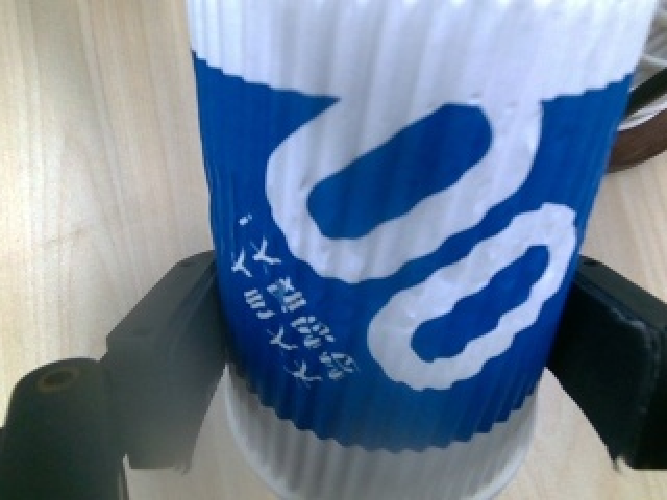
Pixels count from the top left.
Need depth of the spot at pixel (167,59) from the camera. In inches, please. Roughly 7.5 inches.
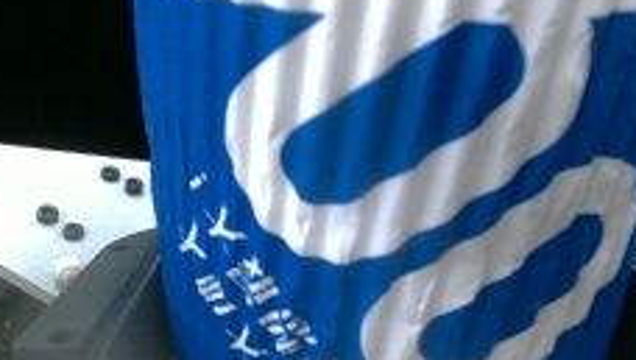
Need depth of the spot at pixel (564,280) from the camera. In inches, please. Roughly 2.4 inches.
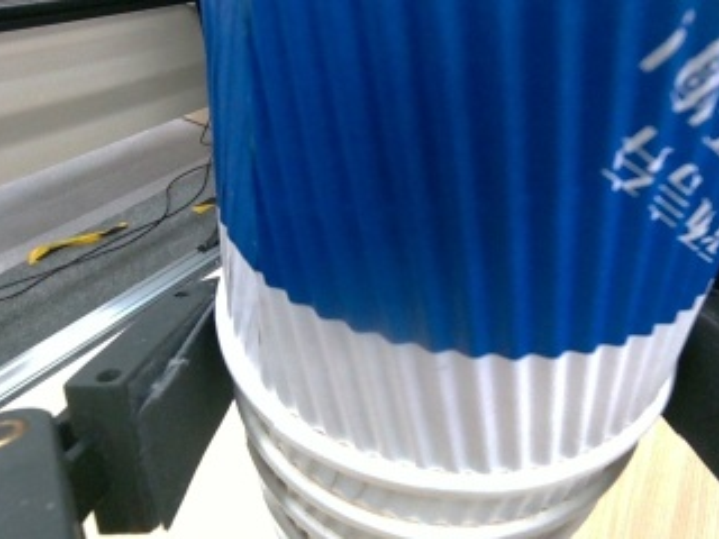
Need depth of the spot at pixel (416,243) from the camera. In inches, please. Roughly 1.8 inches.
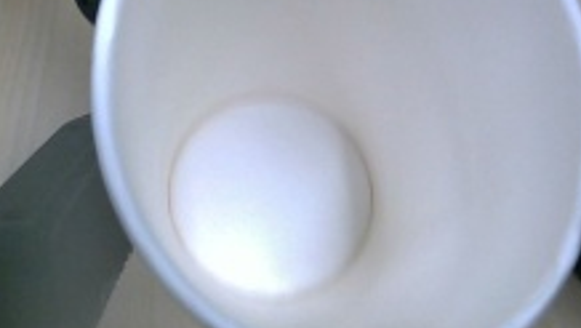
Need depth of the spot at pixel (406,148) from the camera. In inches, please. Roughly 4.8 inches.
